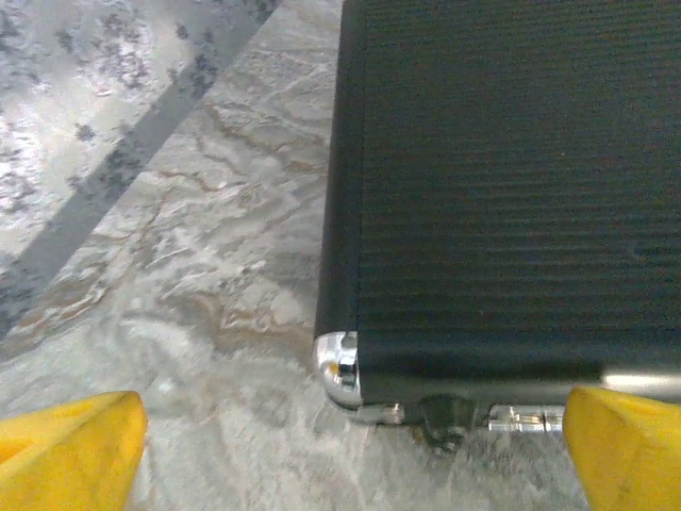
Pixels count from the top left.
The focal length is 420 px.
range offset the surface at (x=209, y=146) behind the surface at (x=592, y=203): 5.6 in
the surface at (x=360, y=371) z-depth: 4.3 in
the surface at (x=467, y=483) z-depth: 5.8 in
